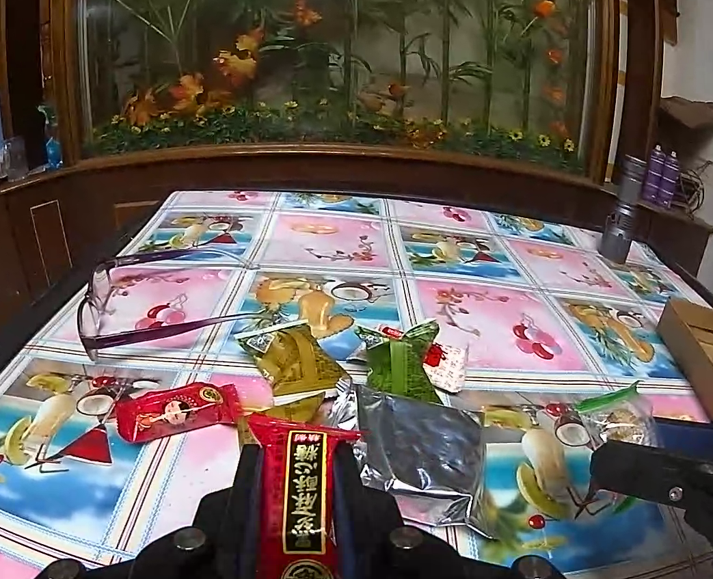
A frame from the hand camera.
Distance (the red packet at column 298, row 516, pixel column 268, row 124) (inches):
50.7
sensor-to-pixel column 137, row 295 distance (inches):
13.0
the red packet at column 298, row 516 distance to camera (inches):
3.7
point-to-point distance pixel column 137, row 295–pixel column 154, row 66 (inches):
44.2
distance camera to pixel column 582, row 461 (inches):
8.1
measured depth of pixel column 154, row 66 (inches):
42.5
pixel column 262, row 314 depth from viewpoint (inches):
12.3
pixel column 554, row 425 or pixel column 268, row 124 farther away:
pixel column 268, row 124
